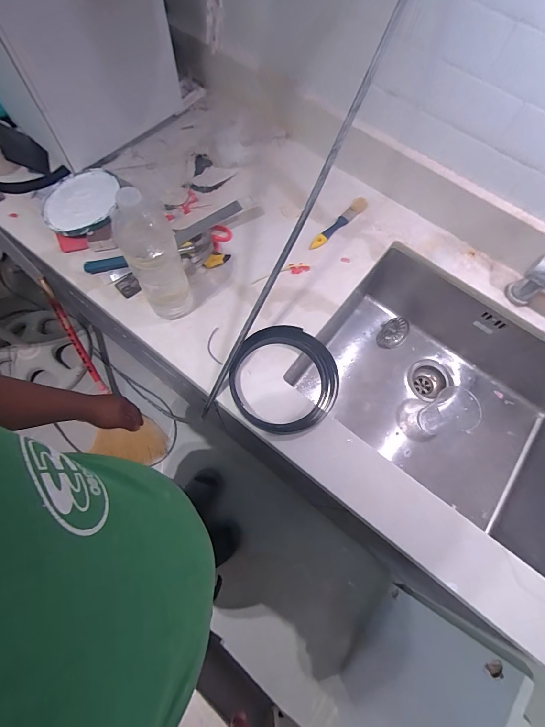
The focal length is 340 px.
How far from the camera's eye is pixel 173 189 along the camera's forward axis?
2.434 feet

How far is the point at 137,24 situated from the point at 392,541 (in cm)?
110.0

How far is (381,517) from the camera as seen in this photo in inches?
21.19

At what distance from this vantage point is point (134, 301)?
0.66 m

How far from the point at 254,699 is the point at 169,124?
1.75 m

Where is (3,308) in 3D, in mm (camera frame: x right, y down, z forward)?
(-1257, -258, 1578)

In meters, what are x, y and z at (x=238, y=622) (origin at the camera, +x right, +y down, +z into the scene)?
(-0.120, 0.918, 1.197)

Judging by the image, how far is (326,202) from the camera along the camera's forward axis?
28.91 inches

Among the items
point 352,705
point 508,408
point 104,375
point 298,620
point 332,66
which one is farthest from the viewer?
point 104,375

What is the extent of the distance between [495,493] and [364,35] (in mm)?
971

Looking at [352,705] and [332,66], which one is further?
[352,705]

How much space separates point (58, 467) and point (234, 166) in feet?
2.42

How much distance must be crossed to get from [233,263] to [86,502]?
53.2cm

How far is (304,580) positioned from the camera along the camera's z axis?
1.25 metres

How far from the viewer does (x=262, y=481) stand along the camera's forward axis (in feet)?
4.33

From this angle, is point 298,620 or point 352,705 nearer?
point 352,705

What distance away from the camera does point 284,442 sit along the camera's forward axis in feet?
1.88

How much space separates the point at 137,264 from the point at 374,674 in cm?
134.0

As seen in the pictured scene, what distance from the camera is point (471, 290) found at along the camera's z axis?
0.70 m

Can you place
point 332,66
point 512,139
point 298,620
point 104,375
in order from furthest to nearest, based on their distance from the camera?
point 104,375 → point 298,620 → point 332,66 → point 512,139

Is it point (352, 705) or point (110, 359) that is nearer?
point (352, 705)

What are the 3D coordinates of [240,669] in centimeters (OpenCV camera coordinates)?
(-10.8, 104.4, 115.0)

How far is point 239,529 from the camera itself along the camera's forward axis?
1.31 metres
